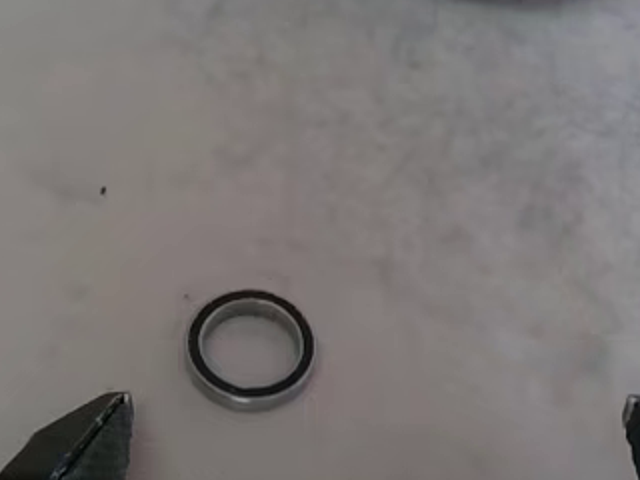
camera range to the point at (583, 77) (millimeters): 179
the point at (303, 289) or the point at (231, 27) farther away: point at (231, 27)
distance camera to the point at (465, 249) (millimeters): 143
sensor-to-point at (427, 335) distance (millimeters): 130
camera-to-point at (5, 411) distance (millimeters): 110
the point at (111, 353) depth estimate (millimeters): 119
